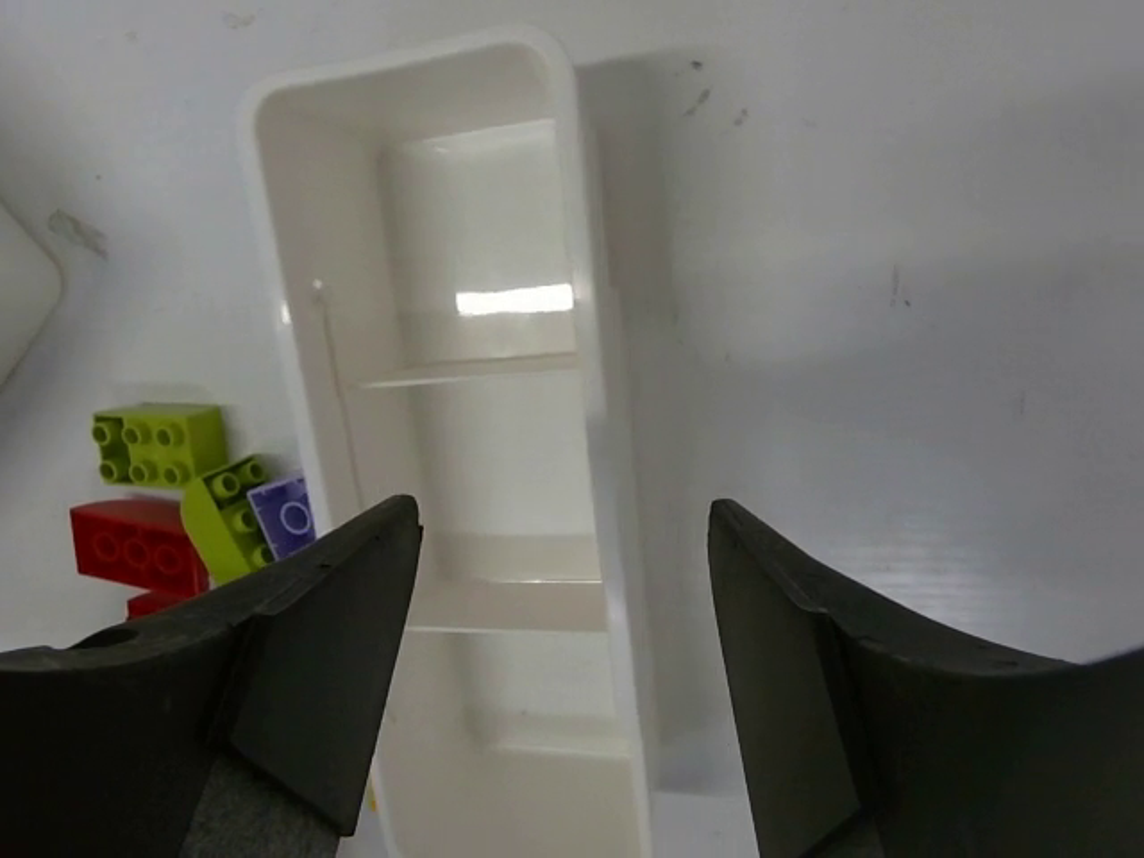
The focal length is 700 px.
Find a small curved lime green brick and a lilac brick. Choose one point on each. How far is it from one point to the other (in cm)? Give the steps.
Small curved lime green brick: pixel (156, 445), depth: about 28.3 cm
Lilac brick: pixel (279, 501), depth: about 27.2 cm
Offset in the image plane: about 5.9 cm
Depth offset = 28.3 - 27.2 = 1.1 cm
Distance = sqrt(offset in the image plane^2 + depth offset^2) = sqrt(5.9^2 + 1.1^2) = 6.0 cm
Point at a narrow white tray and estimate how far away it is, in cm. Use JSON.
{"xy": [422, 195], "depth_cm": 24.7}
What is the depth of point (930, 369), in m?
0.22
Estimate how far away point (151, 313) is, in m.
0.29
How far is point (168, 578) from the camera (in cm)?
29.5
